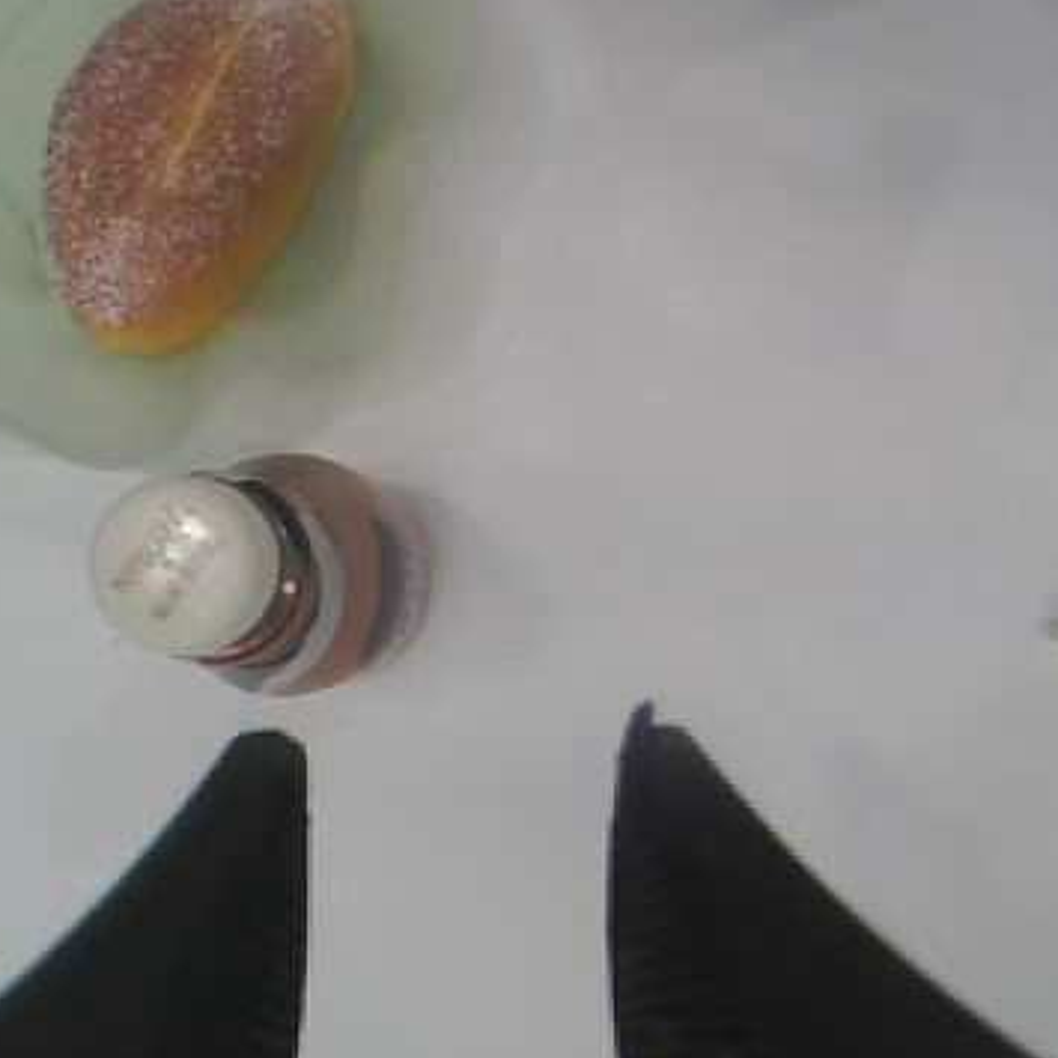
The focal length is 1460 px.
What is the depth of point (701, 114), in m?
0.419
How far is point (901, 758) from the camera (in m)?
0.395
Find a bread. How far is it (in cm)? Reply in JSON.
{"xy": [201, 111], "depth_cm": 37.1}
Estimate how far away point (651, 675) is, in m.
0.405
